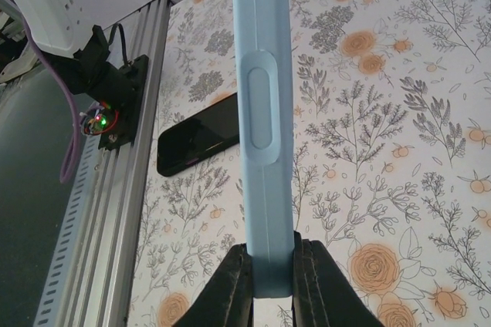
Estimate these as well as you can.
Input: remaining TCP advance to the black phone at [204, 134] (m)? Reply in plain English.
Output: Projected onto the approach axis, the distance from the fingertips to the black phone at [204, 134] comes to 0.318 m.
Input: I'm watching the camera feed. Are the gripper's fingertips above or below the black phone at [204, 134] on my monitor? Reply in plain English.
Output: In the image, the gripper's fingertips are below the black phone at [204, 134].
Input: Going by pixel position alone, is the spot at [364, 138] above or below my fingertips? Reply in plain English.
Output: In the shot, the spot at [364, 138] is above the fingertips.
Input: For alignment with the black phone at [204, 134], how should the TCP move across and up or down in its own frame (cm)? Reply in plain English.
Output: To center the black phone at [204, 134] on the tool axis, the gripper moves 9.5 cm left and 10.0 cm down.
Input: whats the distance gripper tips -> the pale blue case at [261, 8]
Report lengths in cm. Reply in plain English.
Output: Distance from the claw tips to the pale blue case at [261, 8] is estimated at 6.8 cm.
